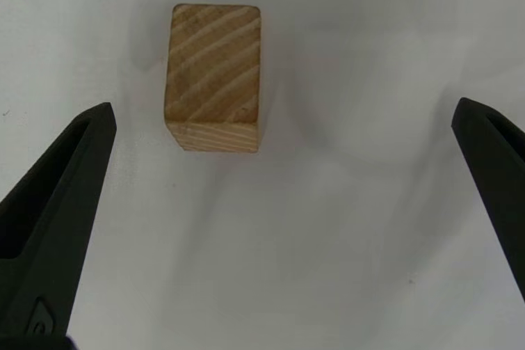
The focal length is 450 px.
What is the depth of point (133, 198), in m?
0.17
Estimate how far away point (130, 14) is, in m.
0.13
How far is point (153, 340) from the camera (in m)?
0.21
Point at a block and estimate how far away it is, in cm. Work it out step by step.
Pixel: (211, 94)
Endpoints: (167, 77), (259, 79)
Size in the image = sqrt((259 - 167)**2 + (79 - 77)**2) = 92 px
Actual size ~ 2.5 cm
Distance from the camera = focal length * actual size / size in the image = 450 * 2.5 / 92 = 12.2 cm
